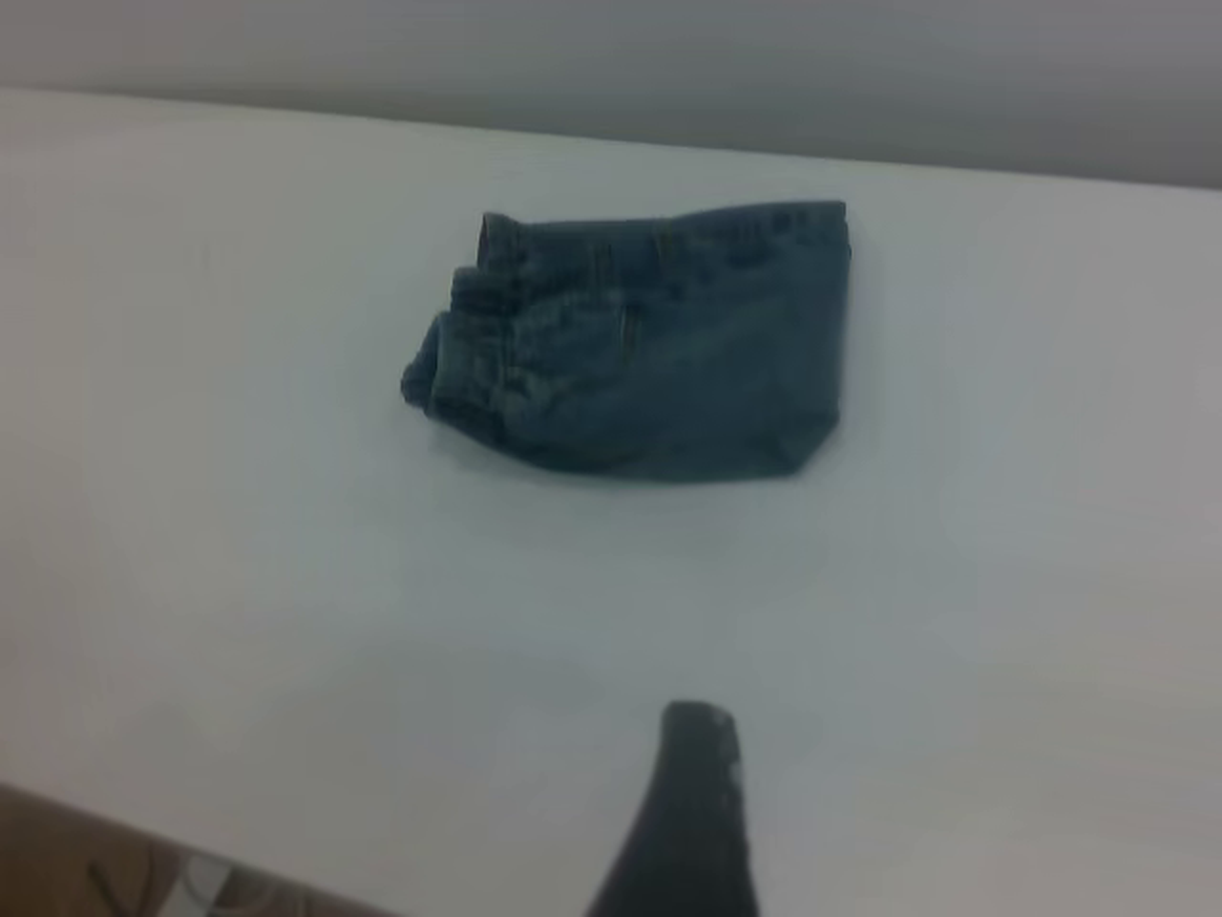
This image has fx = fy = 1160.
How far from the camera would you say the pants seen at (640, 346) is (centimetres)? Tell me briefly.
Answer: The estimated depth of the pants seen at (640, 346) from the camera is 70.5 cm.
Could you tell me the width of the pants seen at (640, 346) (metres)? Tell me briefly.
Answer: The pants seen at (640, 346) measures 0.256 m across.
